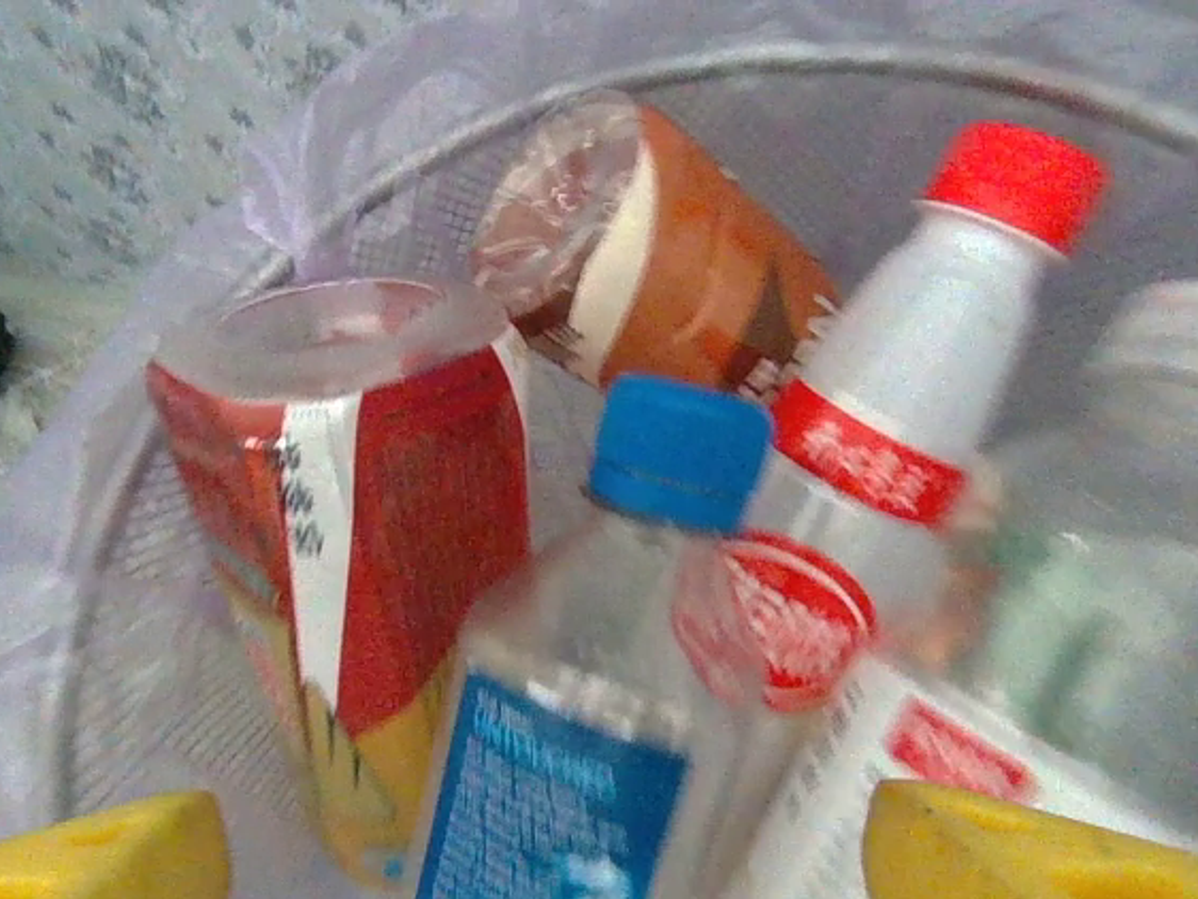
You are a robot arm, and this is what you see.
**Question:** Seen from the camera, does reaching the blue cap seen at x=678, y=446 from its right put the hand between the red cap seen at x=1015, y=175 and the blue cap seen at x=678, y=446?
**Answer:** yes

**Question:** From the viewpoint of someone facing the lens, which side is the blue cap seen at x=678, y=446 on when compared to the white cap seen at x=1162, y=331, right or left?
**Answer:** right

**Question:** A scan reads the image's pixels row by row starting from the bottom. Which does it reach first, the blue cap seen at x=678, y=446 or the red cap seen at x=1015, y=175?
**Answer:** the blue cap

